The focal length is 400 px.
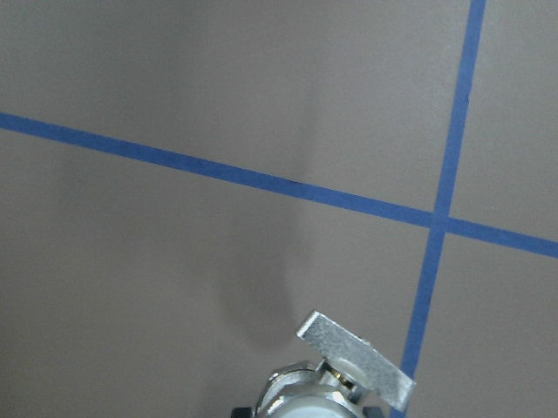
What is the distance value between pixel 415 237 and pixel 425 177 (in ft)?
0.129

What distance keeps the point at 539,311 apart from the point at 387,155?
0.452 ft

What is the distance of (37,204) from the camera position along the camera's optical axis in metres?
0.256

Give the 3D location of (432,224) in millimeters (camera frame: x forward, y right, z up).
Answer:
(258, 97, -9)

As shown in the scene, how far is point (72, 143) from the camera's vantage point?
0.259 metres

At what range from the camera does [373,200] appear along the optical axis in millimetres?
258

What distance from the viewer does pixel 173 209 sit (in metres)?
0.257

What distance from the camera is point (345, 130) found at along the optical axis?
26.1 centimetres

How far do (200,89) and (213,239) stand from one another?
9.7cm

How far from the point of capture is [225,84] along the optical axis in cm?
26.2

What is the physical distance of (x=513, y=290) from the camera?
25.6 centimetres

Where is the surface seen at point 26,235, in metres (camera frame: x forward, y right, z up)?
(0.255, -0.159, -0.016)

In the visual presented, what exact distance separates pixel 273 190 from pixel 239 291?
6.7 centimetres

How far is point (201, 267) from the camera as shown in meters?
0.255

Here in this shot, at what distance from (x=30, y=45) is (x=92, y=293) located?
0.551ft

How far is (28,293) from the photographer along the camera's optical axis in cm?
25.1

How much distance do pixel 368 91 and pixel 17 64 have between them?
230 millimetres

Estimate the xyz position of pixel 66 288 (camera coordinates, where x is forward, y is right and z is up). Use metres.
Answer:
(0.252, -0.132, -0.049)
